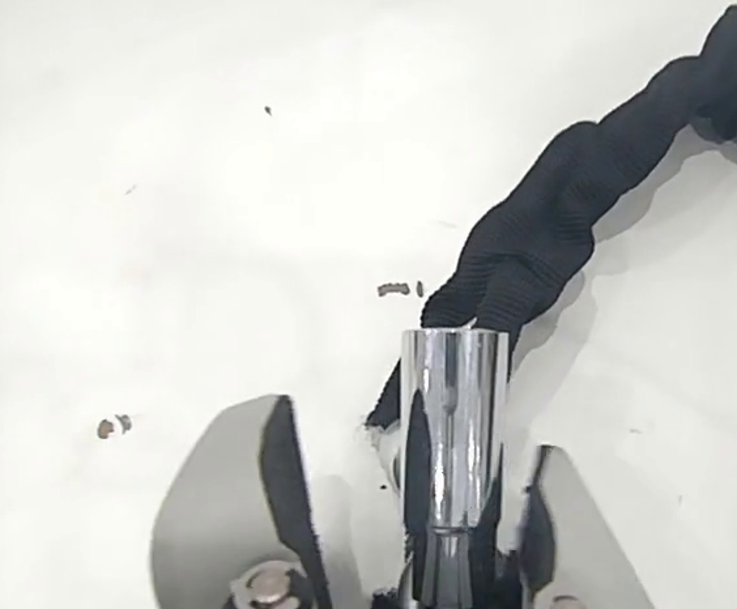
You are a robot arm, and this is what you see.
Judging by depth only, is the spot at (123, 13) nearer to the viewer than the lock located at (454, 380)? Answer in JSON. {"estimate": false}
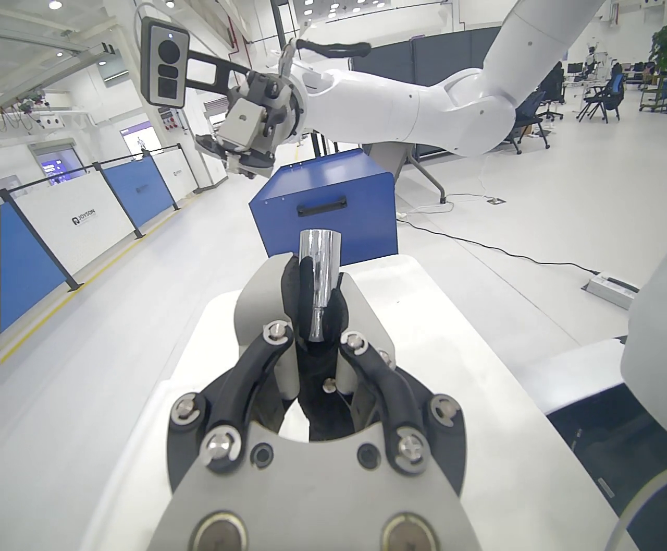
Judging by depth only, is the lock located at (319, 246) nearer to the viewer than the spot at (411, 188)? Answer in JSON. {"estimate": true}
